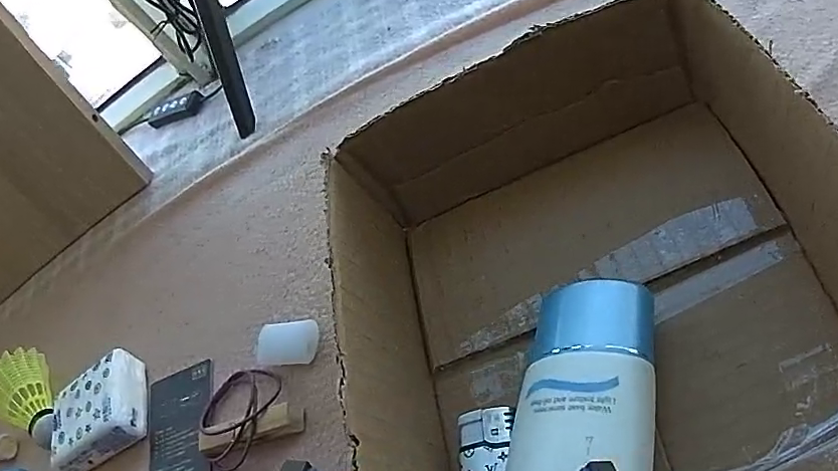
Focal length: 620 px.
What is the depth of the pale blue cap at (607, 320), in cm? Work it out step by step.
Physical size ~ 3.9 cm
Edges: (537, 321), (652, 320)
Size in pixels = sqrt((652 - 537)**2 + (321 - 320)**2) = 115 px
Depth = focal length * physical size / size in pixels = 620 * 3.9 / 115 = 21.0 cm
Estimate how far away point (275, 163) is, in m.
0.382
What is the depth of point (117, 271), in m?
0.423
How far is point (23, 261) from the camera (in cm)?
50.0
